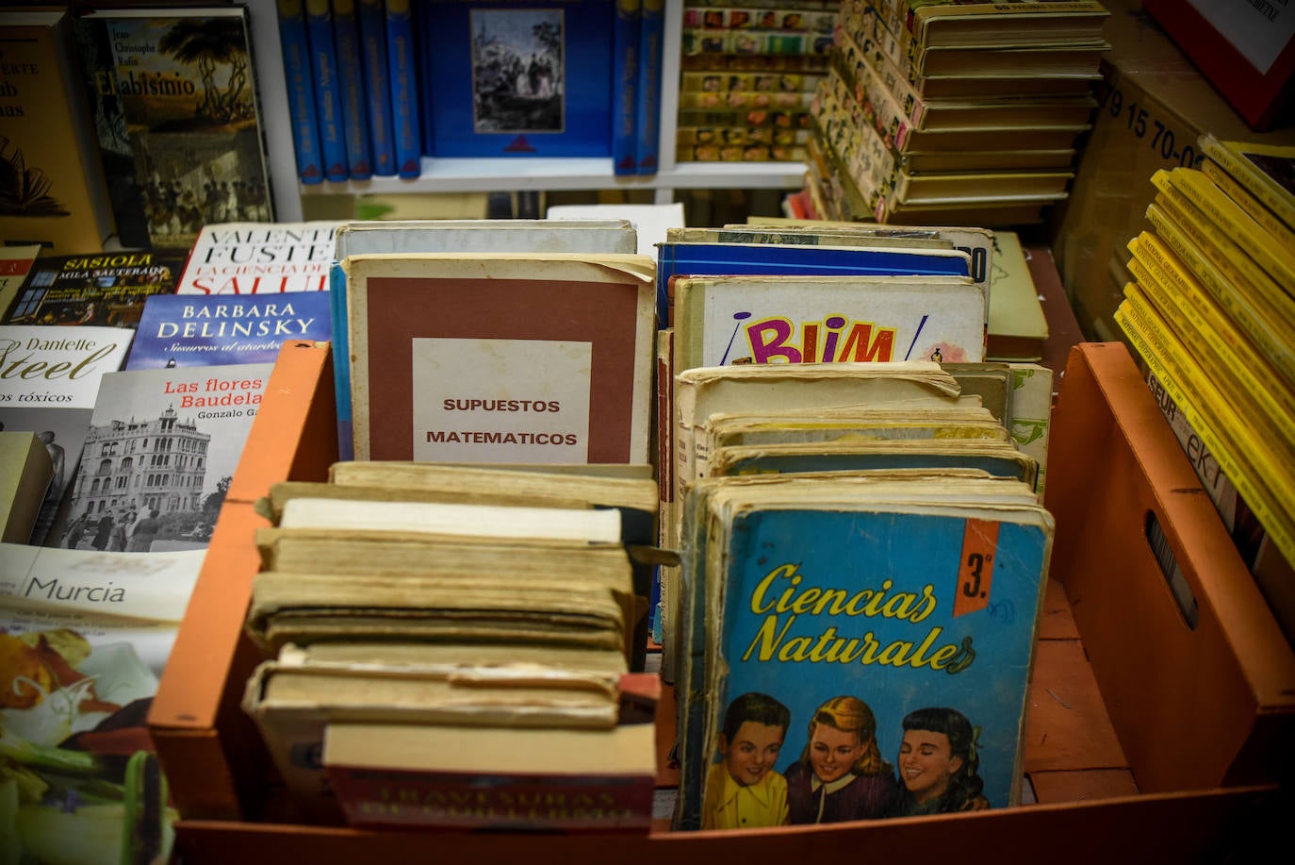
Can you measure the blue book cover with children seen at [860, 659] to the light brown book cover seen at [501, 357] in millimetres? About 225 millimeters apart.
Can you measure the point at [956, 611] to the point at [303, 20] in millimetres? About 581 millimeters apart.
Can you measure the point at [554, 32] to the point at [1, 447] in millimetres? About 472 millimeters apart.
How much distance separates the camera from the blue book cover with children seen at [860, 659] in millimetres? It's about 548 millimeters away.
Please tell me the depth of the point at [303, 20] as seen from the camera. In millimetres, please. 847 millimeters, roughly.
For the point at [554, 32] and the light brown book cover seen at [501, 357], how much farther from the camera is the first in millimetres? Roughly 281 millimeters farther from the camera.
